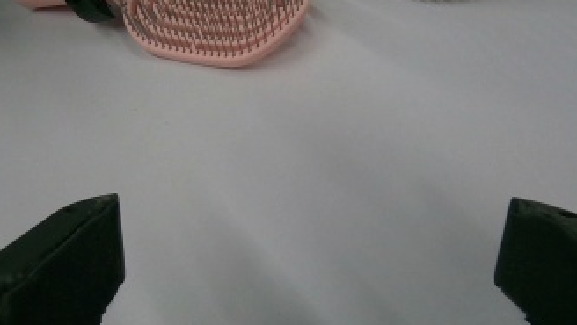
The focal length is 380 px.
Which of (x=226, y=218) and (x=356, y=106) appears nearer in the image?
(x=226, y=218)

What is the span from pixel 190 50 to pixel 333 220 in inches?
5.23

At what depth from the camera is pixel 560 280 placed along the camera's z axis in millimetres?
76

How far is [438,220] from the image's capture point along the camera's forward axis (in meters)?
0.150

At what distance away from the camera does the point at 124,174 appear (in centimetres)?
18.1

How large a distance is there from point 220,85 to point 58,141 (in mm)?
92

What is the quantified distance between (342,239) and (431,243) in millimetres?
33

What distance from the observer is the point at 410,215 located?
0.153 m

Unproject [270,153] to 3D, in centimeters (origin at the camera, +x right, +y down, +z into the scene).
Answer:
(-0.9, -0.4, 17.9)

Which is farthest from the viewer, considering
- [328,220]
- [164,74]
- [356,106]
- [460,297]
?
[164,74]

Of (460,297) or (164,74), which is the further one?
(164,74)

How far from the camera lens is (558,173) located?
0.158 meters

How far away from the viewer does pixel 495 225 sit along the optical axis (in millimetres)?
147

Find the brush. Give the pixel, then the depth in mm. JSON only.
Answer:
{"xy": [215, 11], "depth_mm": 229}

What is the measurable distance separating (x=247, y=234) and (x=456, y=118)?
0.356 feet

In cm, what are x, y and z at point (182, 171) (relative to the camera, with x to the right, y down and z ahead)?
(-5.0, 0.4, 17.8)

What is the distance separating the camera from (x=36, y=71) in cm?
23.8

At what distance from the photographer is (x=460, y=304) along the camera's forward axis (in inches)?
5.17
